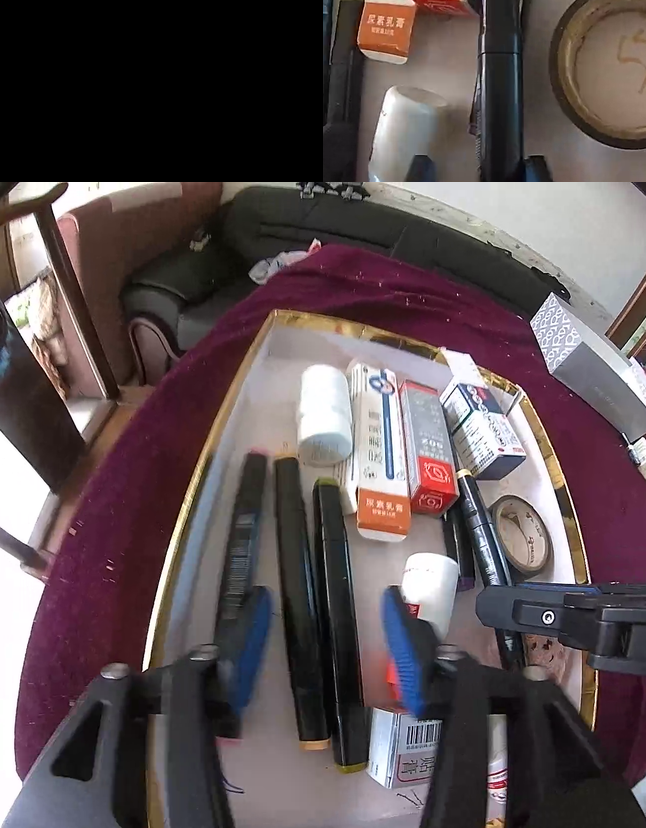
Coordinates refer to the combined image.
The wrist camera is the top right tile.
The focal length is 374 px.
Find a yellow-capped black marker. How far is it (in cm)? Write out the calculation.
Location: (499, 101)
Edge pixels: (477, 153), (523, 152)
Size in the image = √((523 − 477)² + (153 − 152)²) = 46 px
Real size ≈ 1.4 cm
Depth = focal length × real size ÷ size in the image = 374 × 1.4 ÷ 46 = 11.4 cm
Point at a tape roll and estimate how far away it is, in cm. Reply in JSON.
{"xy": [634, 65], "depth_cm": 12.5}
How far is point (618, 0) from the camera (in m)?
0.120
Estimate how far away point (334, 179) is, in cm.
14.9
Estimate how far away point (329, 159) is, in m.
0.148
